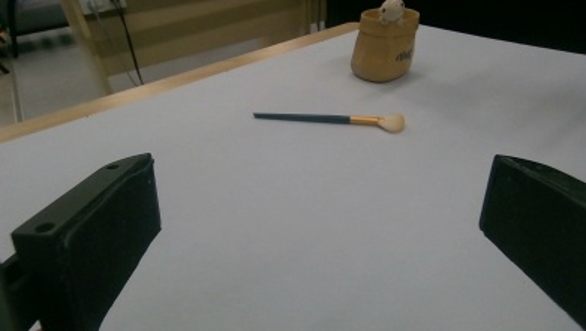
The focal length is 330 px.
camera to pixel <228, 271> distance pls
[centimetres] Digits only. 21
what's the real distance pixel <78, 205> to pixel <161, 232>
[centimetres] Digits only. 19
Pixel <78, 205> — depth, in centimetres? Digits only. 6
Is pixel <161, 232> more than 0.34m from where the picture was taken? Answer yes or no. no
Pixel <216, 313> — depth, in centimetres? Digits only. 19
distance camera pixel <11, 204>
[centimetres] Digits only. 27
